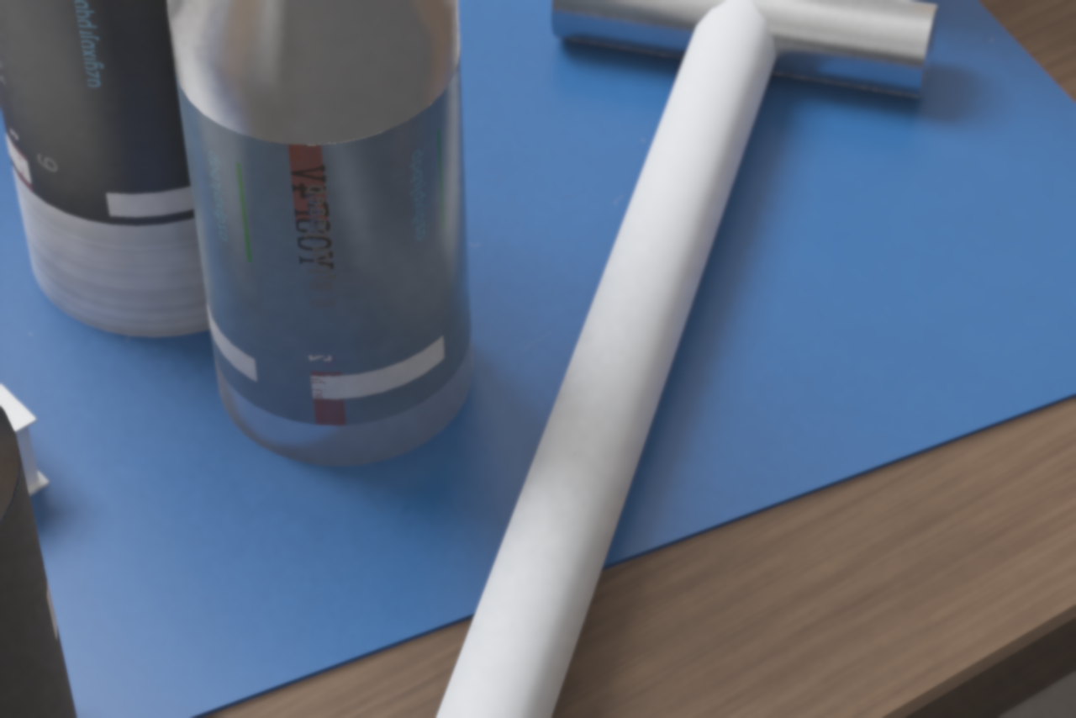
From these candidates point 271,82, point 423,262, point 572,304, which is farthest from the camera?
point 572,304

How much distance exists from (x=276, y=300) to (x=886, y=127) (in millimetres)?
215

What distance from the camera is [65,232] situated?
2.305 feet

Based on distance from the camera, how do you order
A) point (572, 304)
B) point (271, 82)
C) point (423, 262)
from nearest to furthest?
point (271, 82), point (423, 262), point (572, 304)

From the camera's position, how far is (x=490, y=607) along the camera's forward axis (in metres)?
0.624

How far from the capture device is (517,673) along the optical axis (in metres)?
0.609

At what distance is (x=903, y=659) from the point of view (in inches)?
25.36

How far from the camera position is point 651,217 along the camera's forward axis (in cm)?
71.5

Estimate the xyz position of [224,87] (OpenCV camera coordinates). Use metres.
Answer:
(-0.070, -0.061, 0.607)

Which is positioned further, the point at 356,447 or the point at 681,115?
the point at 681,115

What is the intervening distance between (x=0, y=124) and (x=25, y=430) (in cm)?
14.5

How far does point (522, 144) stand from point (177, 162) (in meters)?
0.129

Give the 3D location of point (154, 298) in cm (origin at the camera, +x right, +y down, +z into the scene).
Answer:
(-10.1, -1.6, 71.1)

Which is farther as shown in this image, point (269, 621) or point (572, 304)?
point (572, 304)

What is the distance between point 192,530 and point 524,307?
0.375ft

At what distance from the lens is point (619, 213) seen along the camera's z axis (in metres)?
0.754

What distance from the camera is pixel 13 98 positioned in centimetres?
68.0

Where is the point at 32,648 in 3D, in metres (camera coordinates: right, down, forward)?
(-0.106, 0.061, 0.564)

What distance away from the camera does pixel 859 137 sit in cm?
77.6

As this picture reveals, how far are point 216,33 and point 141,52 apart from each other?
5.7 cm

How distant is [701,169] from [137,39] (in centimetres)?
16.4

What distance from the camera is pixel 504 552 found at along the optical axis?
63.9 cm

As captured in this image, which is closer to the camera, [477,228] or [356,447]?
[356,447]
